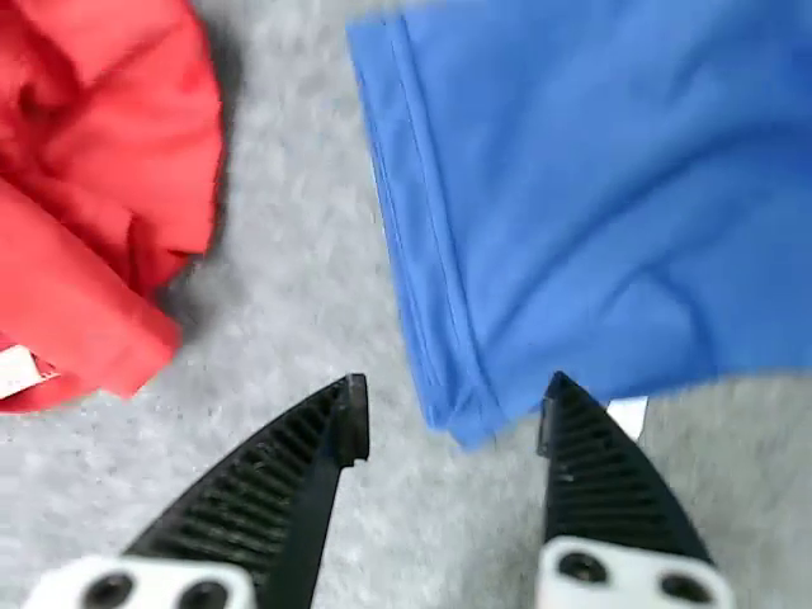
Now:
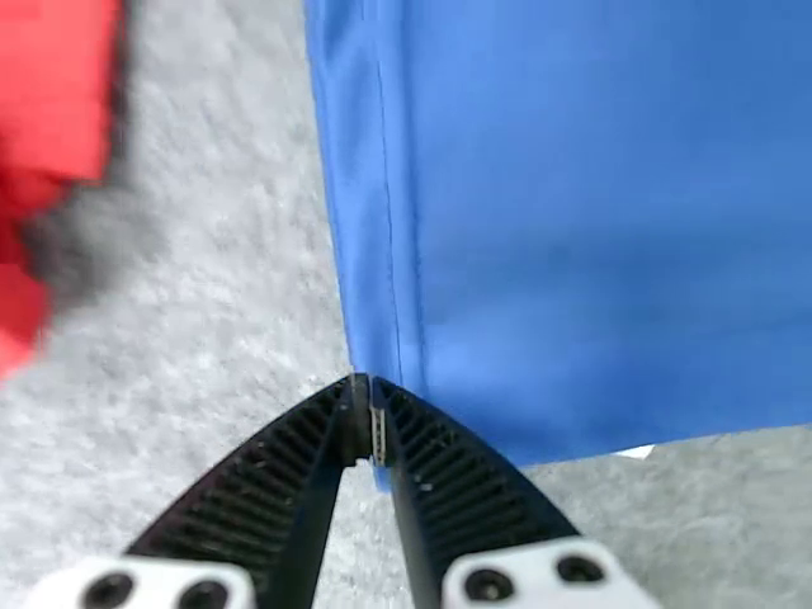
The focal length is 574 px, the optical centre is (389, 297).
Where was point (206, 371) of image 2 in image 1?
[275, 384]
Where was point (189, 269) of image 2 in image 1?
[263, 312]
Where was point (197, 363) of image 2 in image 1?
[269, 379]
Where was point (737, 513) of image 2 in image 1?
[689, 477]
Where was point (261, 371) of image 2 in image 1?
[314, 380]
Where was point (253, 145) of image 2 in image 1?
[303, 225]
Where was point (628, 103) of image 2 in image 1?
[541, 177]
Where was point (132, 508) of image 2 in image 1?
hidden
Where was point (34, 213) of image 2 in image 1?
[164, 281]
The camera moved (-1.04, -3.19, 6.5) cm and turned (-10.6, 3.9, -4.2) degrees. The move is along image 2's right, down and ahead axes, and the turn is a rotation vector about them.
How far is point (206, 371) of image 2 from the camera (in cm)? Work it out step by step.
Same point in image 1: (275, 384)
Lens distortion: small
Without the rotation = (275, 384) rotated by (10.6, -3.9, 4.2) degrees = (233, 268)
Shift in y = 268 − 371 = -103 px
Pixels from centre = 268 − 297 = -29 px
Depth = (focal length × move down − pixels from centre × move ahead) ÷ shift = (574 × (-3.19) − (-29) × 6.5) ÷ (-103) = (-1831.06 − (-188.5)) ÷ (-103) = -1642.56 ÷ (-103) = 15.9 cm
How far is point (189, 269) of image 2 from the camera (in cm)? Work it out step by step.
Same point in image 1: (263, 312)
Lens distortion: small
Without the rotation = (263, 312) rotated by (10.6, -3.9, 4.2) degrees = (222, 193)
Shift in y = 193 − 269 = -76 px
Pixels from centre = 193 − 297 = -104 px
Depth = (focal length × move down − pixels from centre × move ahead) ÷ shift = (574 × (-3.19) − (-104) × 6.5) ÷ (-76) = (-1831.06 − (-676)) ÷ (-76) = -1155.06 ÷ (-76) = 15.2 cm
